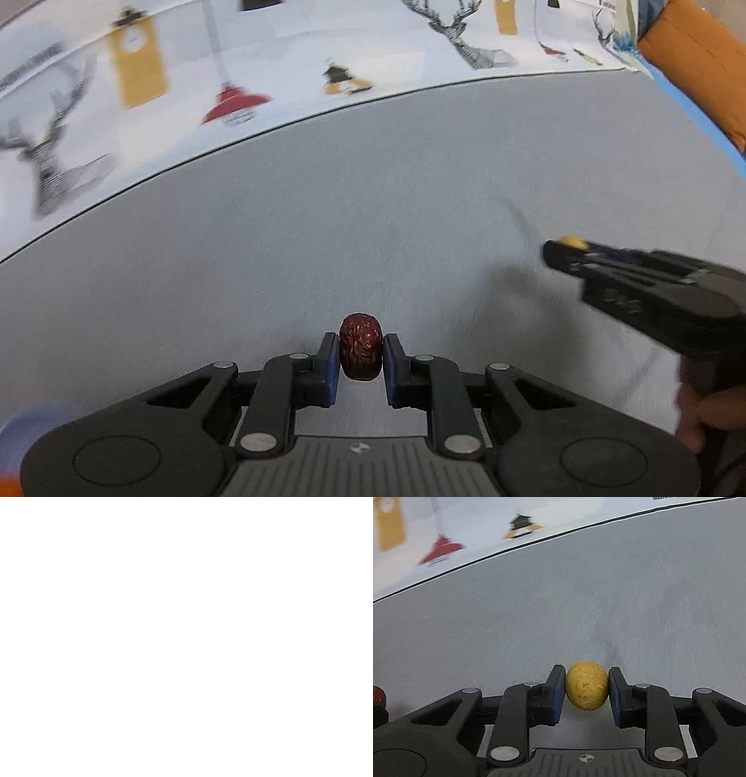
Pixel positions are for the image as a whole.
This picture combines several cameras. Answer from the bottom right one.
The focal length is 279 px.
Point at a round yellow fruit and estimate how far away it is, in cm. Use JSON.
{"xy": [586, 690], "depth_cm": 12.3}
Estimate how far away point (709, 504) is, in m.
0.374
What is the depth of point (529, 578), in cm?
29.8
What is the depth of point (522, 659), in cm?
21.9
